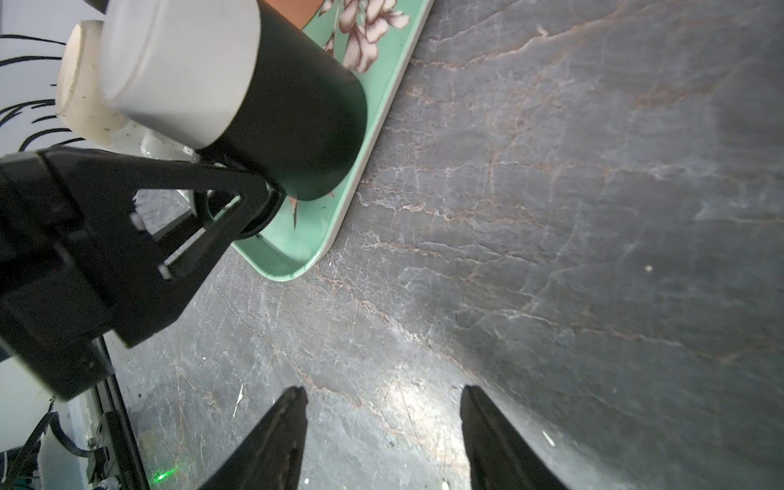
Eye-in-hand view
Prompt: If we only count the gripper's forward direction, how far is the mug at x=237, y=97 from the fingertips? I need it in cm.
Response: 6.9 centimeters

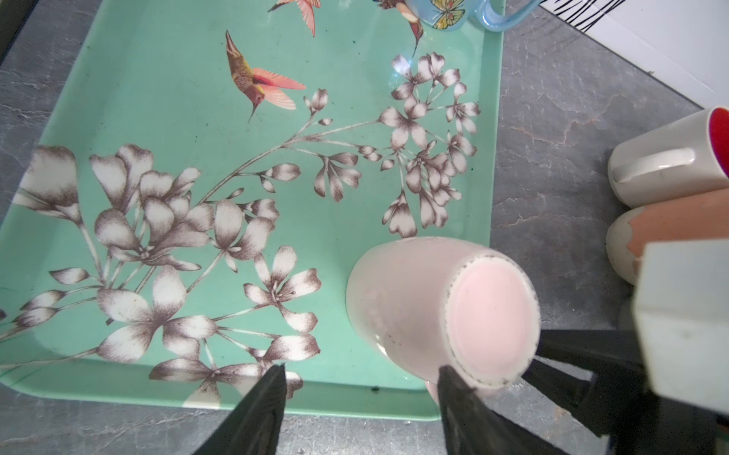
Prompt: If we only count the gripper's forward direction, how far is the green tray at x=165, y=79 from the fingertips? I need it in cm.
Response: 14.4 centimeters

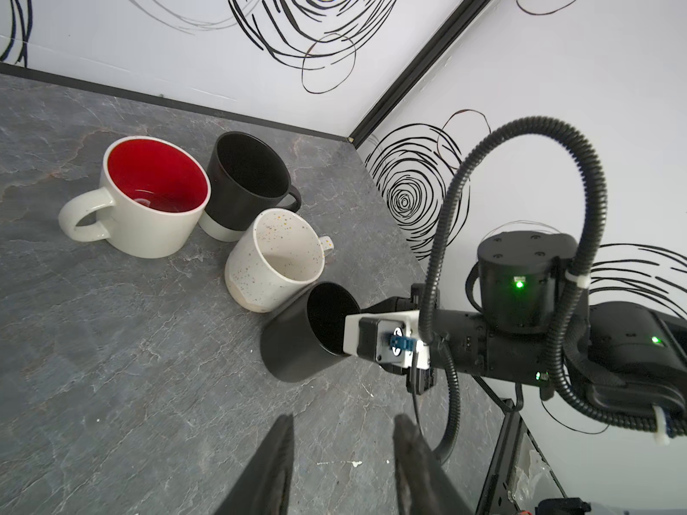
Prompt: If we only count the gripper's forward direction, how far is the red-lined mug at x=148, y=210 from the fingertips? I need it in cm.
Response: 17.5 centimeters

